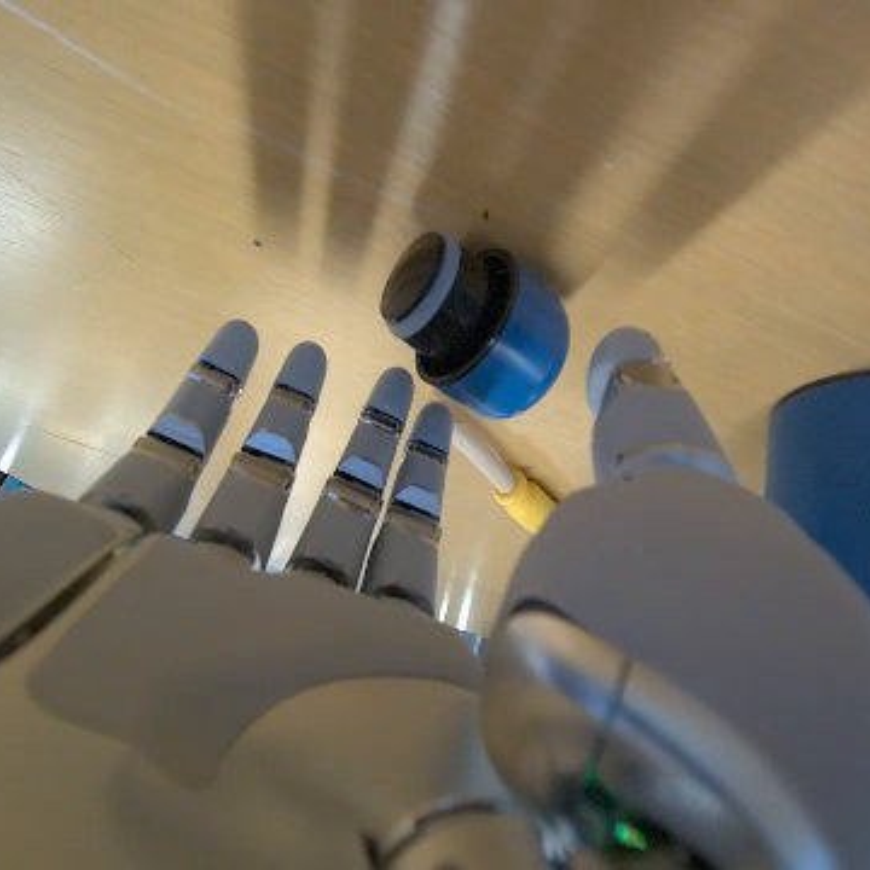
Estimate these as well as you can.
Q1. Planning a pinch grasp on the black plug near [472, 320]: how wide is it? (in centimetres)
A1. 5.3 cm, roughly.

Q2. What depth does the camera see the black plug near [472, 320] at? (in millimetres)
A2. It's roughly 144 mm from the lens.

